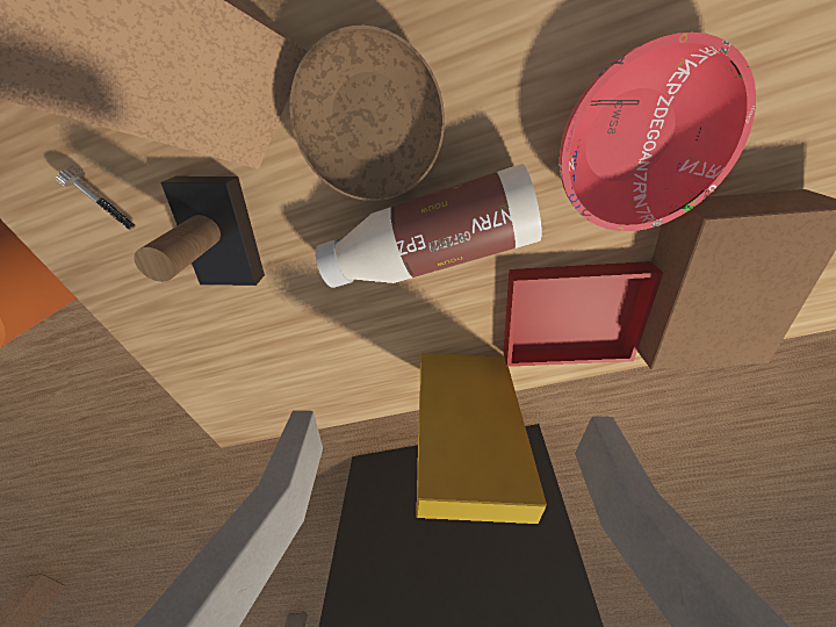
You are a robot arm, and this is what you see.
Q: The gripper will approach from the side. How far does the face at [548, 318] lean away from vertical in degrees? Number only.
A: 90
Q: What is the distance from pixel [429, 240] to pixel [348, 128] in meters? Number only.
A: 0.084
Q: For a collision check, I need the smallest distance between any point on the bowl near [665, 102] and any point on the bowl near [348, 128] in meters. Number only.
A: 0.064
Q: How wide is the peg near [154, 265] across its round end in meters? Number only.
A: 0.021
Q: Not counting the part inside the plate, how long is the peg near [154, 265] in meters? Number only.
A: 0.052
